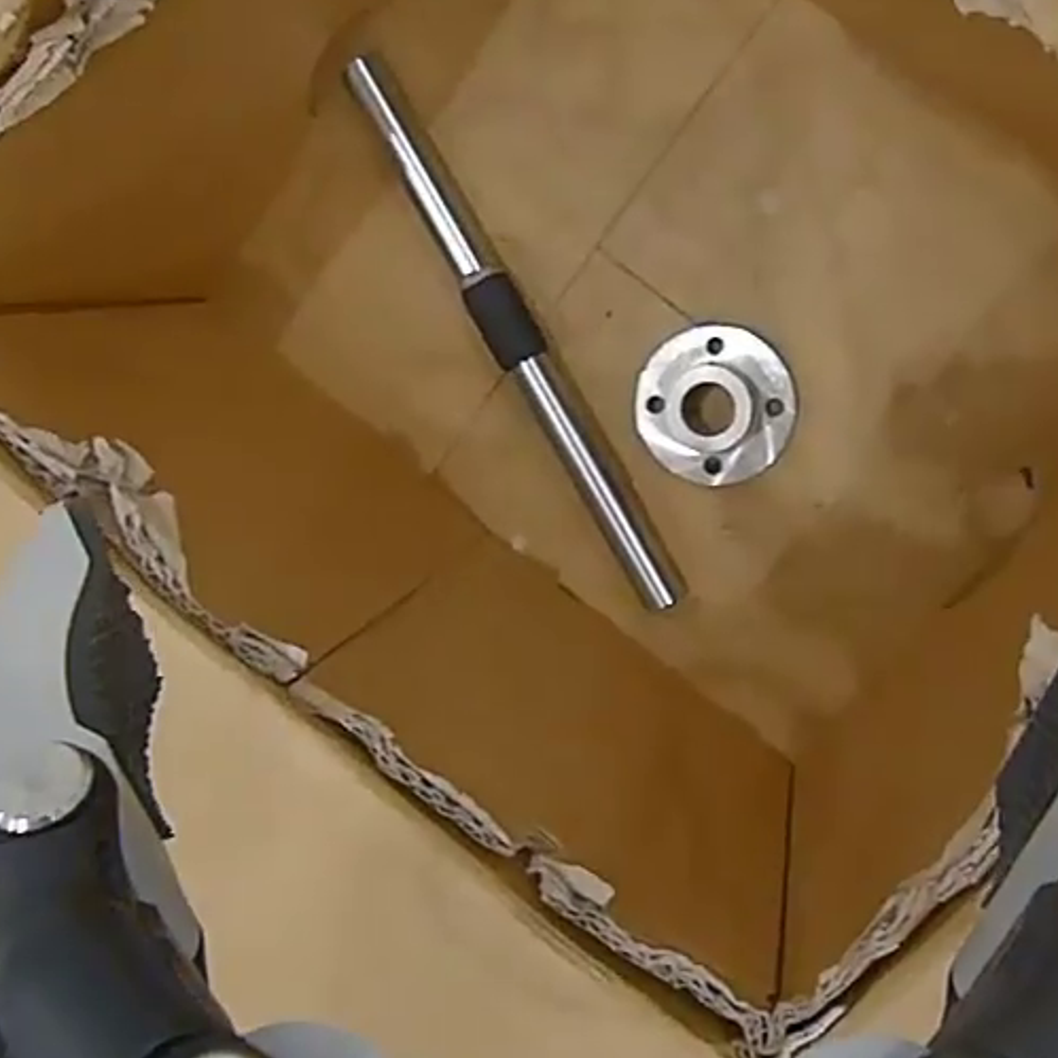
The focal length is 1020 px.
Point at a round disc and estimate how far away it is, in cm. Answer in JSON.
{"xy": [711, 410], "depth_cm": 36.7}
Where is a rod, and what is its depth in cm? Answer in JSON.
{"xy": [509, 333], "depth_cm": 36.8}
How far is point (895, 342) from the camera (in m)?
0.353
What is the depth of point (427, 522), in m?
0.369
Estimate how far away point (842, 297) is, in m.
0.354
